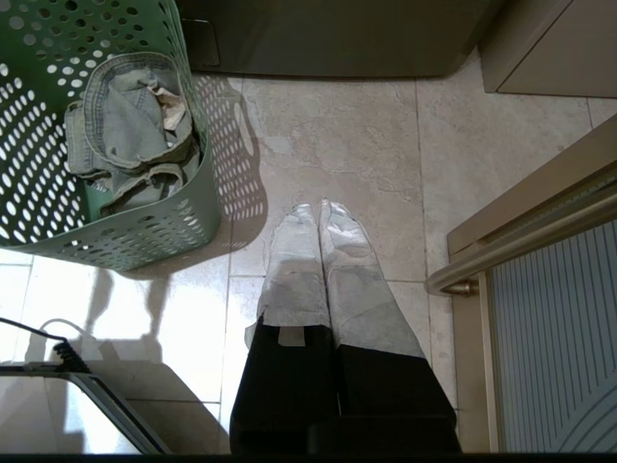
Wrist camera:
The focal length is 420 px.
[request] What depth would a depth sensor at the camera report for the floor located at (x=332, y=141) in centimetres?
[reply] 75.5 centimeters
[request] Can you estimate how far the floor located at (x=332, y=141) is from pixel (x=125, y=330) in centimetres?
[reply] 47.7 centimeters
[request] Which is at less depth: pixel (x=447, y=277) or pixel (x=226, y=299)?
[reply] pixel (x=447, y=277)
